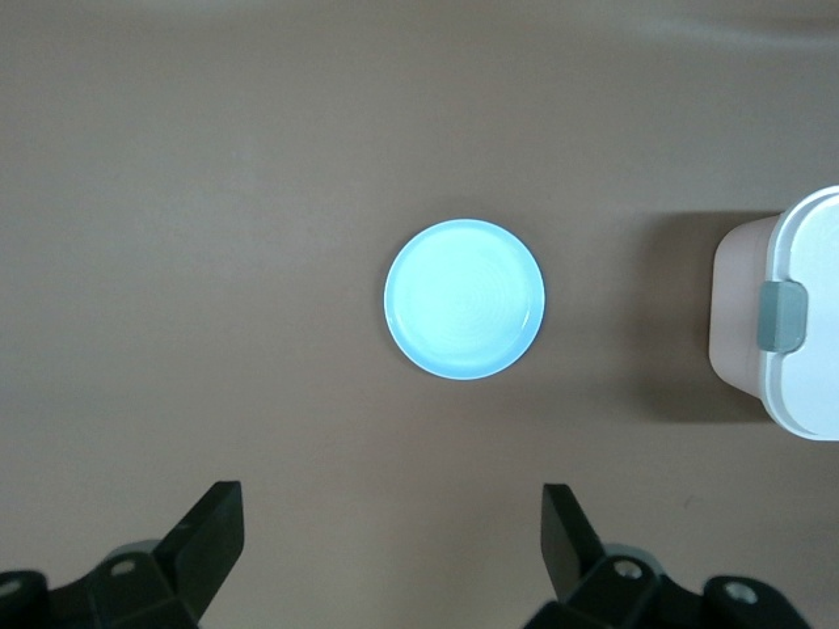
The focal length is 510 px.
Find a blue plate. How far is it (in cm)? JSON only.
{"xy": [464, 287], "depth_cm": 60.0}
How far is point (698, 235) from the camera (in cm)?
60.4
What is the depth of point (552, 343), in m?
0.61
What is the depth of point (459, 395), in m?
0.62
